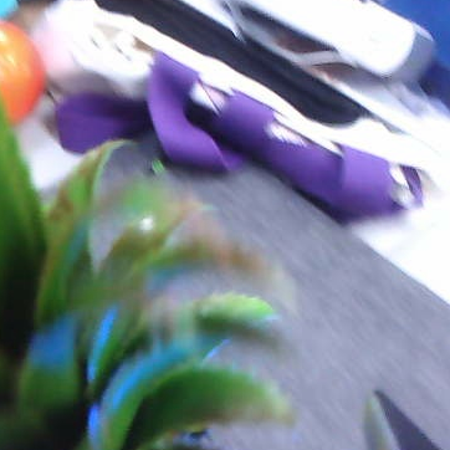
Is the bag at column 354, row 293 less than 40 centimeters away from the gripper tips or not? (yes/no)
Yes
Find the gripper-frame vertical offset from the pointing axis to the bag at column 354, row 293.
Down: 14.7 centimeters
